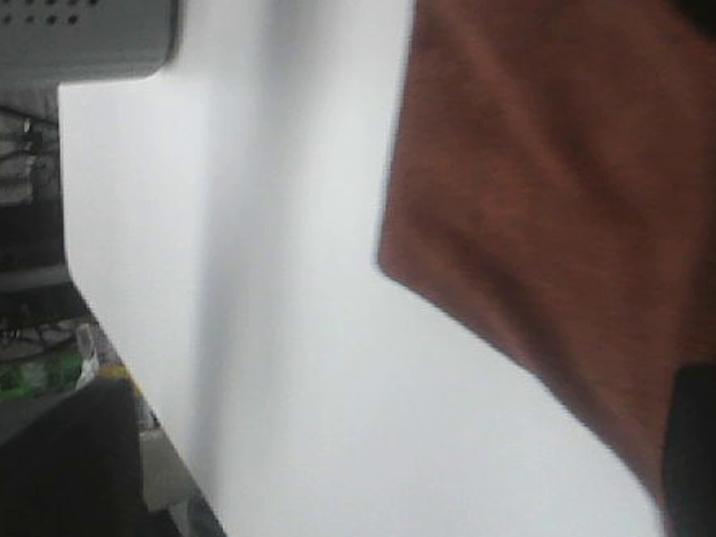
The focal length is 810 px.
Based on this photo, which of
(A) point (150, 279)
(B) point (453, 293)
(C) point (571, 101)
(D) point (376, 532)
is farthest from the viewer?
(A) point (150, 279)

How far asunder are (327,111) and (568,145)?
0.141 m

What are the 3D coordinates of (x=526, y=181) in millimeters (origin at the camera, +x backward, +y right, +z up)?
(-225, 47, 24)

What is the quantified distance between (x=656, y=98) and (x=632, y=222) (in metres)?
0.032

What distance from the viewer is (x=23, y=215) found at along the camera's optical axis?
3.604 metres

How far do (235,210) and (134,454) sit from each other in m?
0.310

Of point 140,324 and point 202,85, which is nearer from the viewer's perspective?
point 202,85

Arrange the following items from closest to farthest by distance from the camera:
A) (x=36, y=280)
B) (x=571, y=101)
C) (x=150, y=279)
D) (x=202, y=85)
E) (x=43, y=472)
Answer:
(x=43, y=472)
(x=571, y=101)
(x=202, y=85)
(x=150, y=279)
(x=36, y=280)

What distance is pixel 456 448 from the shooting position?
299 mm

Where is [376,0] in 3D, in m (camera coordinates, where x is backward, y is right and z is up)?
(-0.291, 0.007, 0.097)

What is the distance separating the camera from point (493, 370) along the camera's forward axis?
27.4cm

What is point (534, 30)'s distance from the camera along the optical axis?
0.213 metres

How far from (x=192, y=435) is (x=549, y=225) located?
35.9 cm

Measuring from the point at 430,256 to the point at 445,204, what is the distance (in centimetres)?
1.8

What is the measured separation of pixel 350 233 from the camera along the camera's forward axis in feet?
1.093

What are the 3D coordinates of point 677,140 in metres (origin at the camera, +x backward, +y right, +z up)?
(-0.181, 0.073, 0.029)

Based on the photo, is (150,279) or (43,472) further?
(150,279)

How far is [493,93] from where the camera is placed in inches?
8.93

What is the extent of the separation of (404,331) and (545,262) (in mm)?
97

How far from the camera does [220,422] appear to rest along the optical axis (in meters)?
0.486

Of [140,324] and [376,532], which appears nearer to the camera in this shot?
[376,532]

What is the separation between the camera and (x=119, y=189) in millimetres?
570

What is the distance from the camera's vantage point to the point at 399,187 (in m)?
0.262
